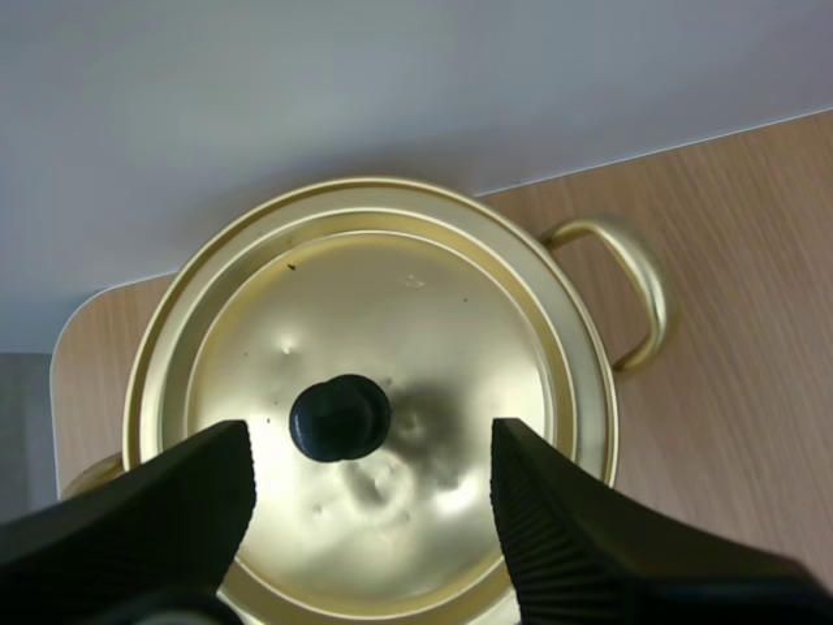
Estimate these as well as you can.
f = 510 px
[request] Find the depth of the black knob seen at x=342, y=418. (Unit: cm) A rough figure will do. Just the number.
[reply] 15
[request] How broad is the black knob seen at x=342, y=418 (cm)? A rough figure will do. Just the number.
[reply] 3
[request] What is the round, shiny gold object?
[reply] It is a metal pot with its lid on.
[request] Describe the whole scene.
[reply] A gold-coloured pot with a lid and looped side handles sits on a wood-grain surface next to a plain pale grey-blue panel. The lid has a black knob and a few small dents and marks. Two dark, ridged gripper fingers reach in from the bottom of the view.
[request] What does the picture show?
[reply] A gold-coloured lidded pot on a wooden surface, seen from above between two dark gripper fingers.
